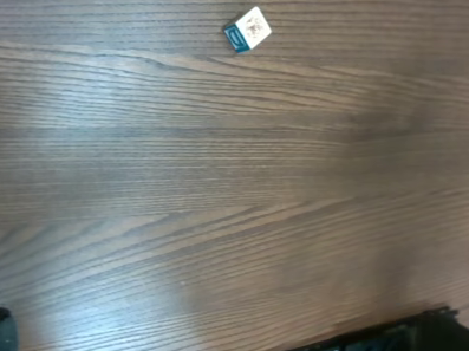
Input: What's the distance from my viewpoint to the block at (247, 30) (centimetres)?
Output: roughly 37.5 cm
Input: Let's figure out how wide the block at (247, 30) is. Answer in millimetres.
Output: roughly 39 mm
